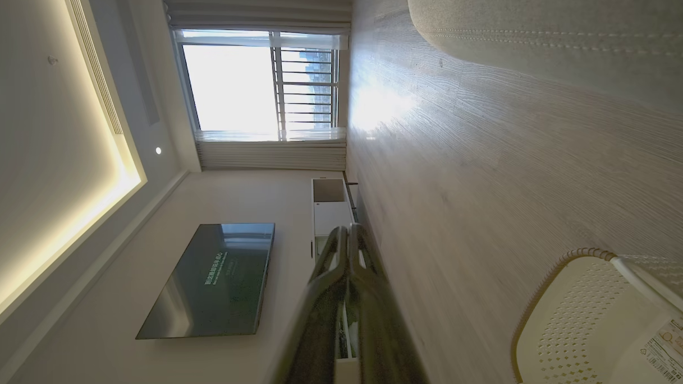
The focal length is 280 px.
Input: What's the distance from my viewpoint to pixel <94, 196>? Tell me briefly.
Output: Its depth is about 273 cm.
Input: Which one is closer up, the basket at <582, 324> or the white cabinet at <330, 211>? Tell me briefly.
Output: Pretty sure it's the basket.
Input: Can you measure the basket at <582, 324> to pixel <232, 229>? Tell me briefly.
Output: Close to 255 cm.
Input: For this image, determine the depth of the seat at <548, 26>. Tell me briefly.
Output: About 20 cm from the camera.
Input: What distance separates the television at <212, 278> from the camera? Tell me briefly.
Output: I'd estimate 204 cm.
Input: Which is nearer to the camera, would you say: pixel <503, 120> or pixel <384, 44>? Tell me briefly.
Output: Pixel <503, 120>.
